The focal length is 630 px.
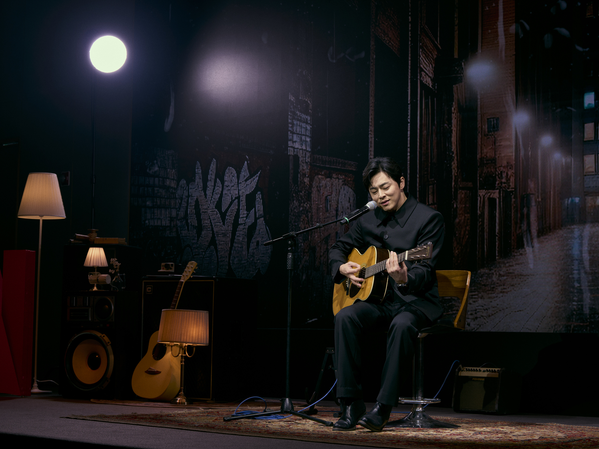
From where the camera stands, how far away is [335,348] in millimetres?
2983

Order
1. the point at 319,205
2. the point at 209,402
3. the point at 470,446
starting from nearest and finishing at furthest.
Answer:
the point at 470,446, the point at 209,402, the point at 319,205

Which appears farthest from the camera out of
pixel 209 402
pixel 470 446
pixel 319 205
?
pixel 319 205

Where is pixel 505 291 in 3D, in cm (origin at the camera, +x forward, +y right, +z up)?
(394, 127, -41)

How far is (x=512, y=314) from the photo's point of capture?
12.8ft

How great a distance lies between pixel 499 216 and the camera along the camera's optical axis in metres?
4.04

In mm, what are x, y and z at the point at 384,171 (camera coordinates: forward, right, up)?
(3077, 412, 257)

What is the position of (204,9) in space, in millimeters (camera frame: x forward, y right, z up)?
(5292, -794, 1803)

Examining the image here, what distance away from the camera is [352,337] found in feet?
9.13

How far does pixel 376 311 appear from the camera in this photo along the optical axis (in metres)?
2.91

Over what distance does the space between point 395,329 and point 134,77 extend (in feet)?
11.5

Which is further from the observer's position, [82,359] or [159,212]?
[159,212]

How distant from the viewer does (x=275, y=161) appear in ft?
15.9

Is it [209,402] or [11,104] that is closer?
[209,402]

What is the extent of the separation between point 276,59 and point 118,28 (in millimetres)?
1450

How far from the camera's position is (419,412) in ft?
9.57

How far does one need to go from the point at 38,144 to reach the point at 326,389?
314cm

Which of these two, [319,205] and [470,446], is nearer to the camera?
[470,446]

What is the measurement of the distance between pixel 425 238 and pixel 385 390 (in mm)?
738

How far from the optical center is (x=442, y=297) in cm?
391

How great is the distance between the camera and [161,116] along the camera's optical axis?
17.2 ft

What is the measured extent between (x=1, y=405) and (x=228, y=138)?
2.53 metres

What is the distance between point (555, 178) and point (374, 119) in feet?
4.25
